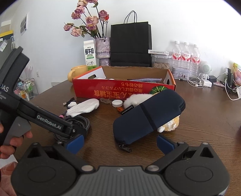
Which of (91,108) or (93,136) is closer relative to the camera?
(93,136)

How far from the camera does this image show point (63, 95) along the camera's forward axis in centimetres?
41.8

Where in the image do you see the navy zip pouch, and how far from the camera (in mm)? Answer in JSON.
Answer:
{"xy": [148, 118], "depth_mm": 181}

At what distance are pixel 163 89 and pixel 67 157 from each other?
0.271 m

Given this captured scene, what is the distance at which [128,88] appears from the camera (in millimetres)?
308

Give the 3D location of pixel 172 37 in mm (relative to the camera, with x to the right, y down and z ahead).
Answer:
(332, -454, 552)

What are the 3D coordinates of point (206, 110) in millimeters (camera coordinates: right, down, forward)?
(276, 3, 286)

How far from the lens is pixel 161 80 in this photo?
1.559 feet

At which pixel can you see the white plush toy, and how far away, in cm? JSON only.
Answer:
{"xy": [168, 126], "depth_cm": 20.1}

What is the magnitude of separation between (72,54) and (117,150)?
1056 millimetres

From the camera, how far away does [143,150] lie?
188mm

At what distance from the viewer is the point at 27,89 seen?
126.3 centimetres

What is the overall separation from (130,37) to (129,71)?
26.1 cm

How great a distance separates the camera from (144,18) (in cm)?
55.0

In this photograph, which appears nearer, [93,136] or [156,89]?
[93,136]

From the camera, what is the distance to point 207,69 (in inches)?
19.66

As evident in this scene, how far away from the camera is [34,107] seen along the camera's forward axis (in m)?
0.109

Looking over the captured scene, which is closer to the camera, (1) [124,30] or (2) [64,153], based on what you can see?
(2) [64,153]

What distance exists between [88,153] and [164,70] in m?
0.439
